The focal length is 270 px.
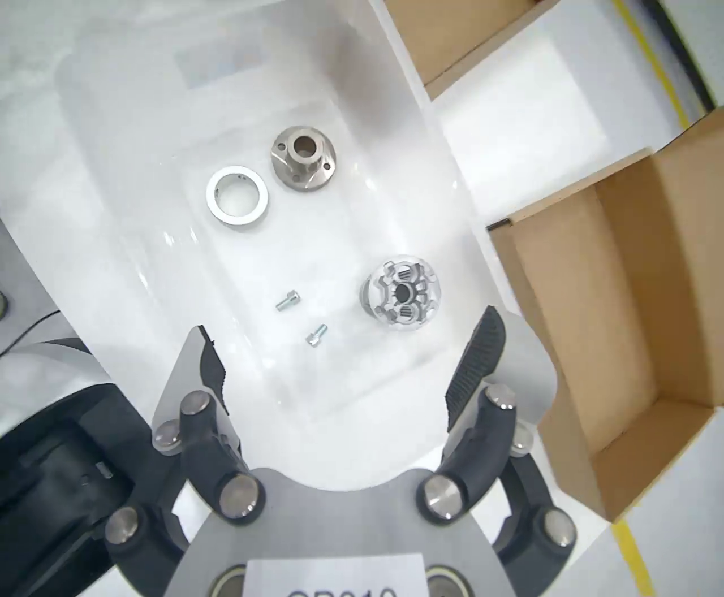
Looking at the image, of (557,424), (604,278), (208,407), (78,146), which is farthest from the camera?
(604,278)

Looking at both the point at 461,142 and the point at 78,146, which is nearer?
the point at 78,146

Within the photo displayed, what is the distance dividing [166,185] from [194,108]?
0.07 m

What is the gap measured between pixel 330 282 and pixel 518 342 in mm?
191

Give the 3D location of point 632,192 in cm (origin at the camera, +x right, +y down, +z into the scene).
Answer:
(30.5, -11.2, 27.8)

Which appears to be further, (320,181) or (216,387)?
(320,181)

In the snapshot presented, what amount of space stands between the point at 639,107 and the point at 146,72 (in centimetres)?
60.0

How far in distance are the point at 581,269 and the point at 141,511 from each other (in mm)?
418

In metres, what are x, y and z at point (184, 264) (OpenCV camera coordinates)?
(-0.151, -0.024, 0.232)

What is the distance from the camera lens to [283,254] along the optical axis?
0.815ft

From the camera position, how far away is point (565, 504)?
30.8 centimetres

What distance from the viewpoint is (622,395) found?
12.82 inches

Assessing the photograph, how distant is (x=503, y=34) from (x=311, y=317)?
34.5cm

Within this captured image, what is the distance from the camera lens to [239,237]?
0.24 metres

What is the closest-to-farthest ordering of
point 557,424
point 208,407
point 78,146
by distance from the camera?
point 208,407 < point 78,146 < point 557,424

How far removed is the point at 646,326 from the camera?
325 millimetres

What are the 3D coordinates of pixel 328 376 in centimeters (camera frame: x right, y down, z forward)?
(-2.8, 8.1, 26.0)

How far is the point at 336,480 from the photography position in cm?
26.3

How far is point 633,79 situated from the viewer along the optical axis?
33.9 cm

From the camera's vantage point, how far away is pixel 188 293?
232mm

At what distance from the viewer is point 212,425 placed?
0.241 feet

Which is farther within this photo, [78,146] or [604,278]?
[604,278]

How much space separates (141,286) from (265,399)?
146 mm
